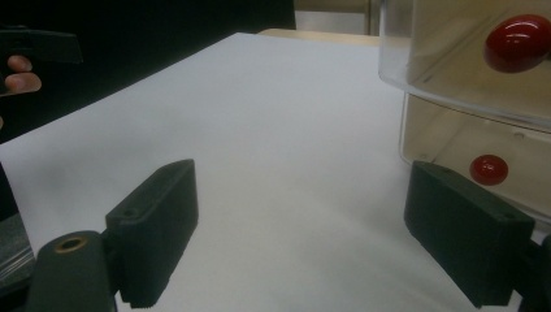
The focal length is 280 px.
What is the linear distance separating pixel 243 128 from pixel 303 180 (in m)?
0.12

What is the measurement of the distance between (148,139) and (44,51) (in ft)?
0.46

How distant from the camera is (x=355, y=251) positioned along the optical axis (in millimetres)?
197

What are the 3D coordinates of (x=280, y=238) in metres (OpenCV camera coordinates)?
(0.004, 0.063, 0.217)

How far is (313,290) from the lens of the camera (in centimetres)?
18.2

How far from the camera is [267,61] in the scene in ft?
1.61

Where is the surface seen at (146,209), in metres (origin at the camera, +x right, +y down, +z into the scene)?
(-0.030, 0.012, 0.066)

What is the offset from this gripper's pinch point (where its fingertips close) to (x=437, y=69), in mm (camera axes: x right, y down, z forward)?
(63, -47, 11)

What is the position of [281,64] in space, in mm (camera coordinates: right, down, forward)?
(12, -154, 469)

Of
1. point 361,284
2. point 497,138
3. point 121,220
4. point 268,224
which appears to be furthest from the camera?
point 268,224

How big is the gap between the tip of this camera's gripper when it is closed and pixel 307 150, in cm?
18.0

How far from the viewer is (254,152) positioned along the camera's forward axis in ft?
1.00

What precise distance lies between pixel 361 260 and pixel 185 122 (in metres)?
0.29

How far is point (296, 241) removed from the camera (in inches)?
8.34

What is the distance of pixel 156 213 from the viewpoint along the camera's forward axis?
68mm

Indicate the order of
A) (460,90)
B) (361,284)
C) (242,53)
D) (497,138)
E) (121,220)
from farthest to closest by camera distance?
(242,53) → (361,284) → (497,138) → (460,90) → (121,220)

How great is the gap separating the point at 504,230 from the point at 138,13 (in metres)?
0.76

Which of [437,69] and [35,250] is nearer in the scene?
[437,69]

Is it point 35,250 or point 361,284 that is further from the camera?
point 35,250

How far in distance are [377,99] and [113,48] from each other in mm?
567

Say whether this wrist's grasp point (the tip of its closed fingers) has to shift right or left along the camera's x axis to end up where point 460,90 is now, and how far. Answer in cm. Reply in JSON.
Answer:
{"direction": "right", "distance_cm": 6.9}

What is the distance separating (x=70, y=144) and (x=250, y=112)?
260 mm

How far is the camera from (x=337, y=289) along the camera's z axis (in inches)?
7.10

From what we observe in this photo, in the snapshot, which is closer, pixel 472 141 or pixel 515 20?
pixel 515 20

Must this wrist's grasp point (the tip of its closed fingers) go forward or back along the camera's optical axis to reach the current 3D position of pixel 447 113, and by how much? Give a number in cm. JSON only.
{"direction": "forward", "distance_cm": 6.0}

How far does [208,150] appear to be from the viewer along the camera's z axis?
32.2 cm

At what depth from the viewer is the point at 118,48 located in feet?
2.02
